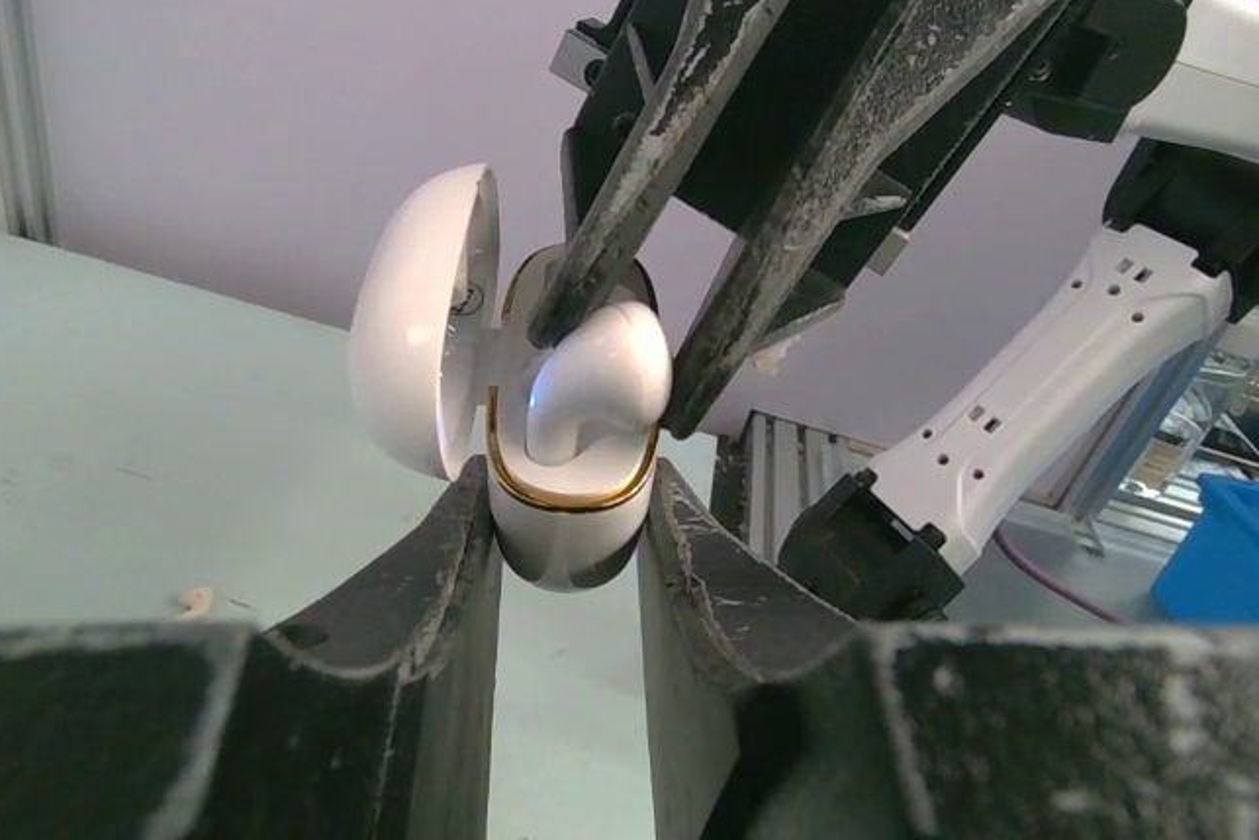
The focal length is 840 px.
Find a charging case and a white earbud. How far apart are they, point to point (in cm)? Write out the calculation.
Charging case: at (443, 359), depth: about 9.9 cm
White earbud: at (600, 390), depth: about 9.9 cm
Gap in the image plane: about 1.9 cm
Depth gap = 9.9 - 9.9 = 0.0 cm
Total distance = sqrt(gap in the image plane^2 + depth gap^2) = sqrt(1.9^2 + 0.0^2) = 1.9 cm
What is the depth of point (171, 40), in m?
0.717
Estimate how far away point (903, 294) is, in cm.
71.6
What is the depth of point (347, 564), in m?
0.533
